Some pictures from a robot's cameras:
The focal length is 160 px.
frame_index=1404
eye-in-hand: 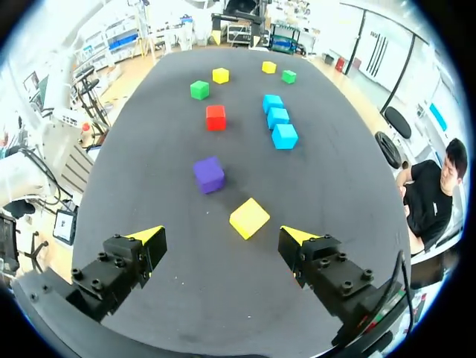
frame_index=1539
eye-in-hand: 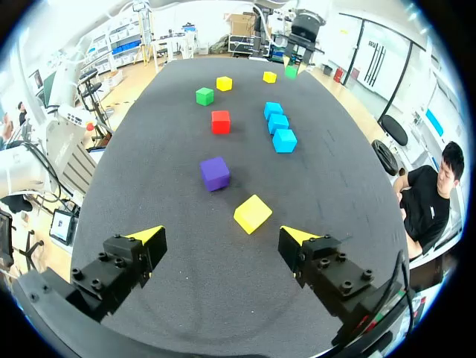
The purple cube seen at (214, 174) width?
3.4 centimeters

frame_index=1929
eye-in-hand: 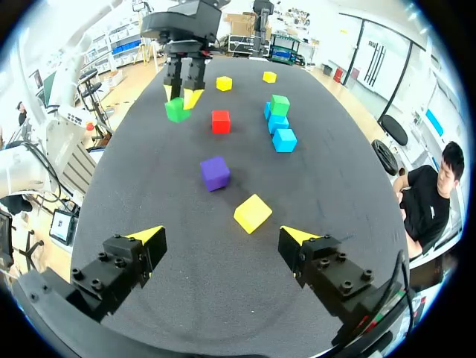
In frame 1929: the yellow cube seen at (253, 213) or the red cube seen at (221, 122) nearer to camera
the yellow cube

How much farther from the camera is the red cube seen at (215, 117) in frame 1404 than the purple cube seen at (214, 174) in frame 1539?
4.4 centimeters

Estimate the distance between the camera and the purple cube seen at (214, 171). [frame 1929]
19.2 centimeters

